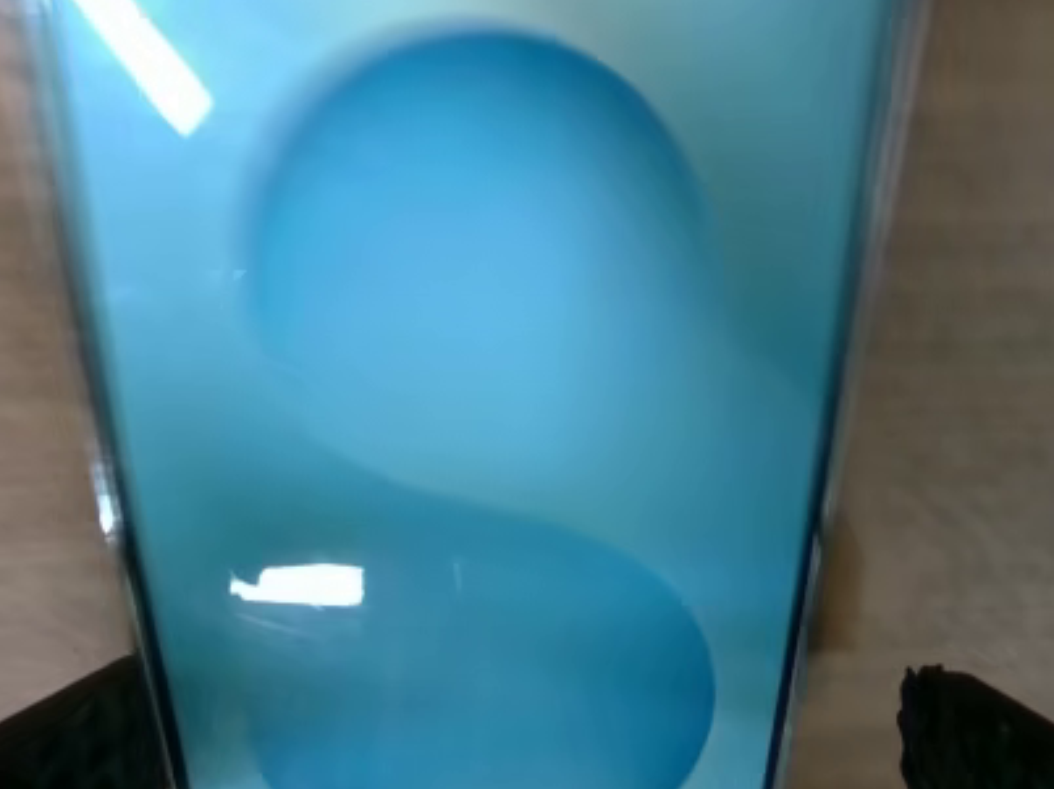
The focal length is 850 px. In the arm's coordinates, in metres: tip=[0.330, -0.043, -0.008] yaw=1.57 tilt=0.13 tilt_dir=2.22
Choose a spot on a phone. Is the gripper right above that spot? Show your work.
Phone: at (470, 169)
Where the gripper would land: (545, 686)
Offset right in the picture ≈ -0.007 m
Offset up in the picture ≈ 0.058 m
Picture right, in the arm's axes = (cos(yaw), sin(yaw)) = (cos(1.57), sin(1.57)) = (0.001, 1.000)
Picture up, in the arm's axes = (-sin(yaw), cos(yaw)) = (-1.000, 0.001)
Move = offset right * picture right + offset up * picture up = -0.007 * (0.001, 1.000) + 0.058 * (-1.000, 0.001) = (-0.058, -0.007) m
New position = tip + move = (0.330, -0.043) + (-0.058, -0.007) = (0.272, -0.050) m
Length of the move = sqrt((-0.058)^2 + (-0.007)^2) = 0.058 m
Lined up (within 0.02 m)? 0.058 >= 0.02, so no
